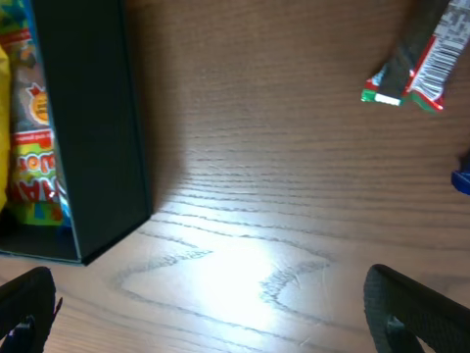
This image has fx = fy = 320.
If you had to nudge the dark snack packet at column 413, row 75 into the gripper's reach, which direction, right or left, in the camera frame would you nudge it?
left
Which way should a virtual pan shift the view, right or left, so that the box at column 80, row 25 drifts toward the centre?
left
